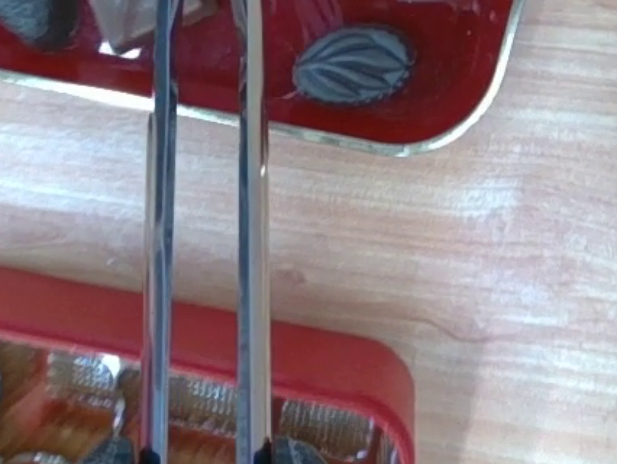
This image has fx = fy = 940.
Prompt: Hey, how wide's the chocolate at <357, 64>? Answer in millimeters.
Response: 23 millimeters

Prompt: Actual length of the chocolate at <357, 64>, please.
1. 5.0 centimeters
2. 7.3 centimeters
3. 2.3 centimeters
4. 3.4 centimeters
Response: 4

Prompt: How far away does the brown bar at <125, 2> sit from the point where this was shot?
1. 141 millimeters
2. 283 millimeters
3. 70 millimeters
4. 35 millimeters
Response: 2

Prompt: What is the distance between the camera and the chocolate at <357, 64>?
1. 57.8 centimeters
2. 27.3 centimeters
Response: 2

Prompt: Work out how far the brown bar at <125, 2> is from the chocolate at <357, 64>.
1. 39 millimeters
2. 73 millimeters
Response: 2

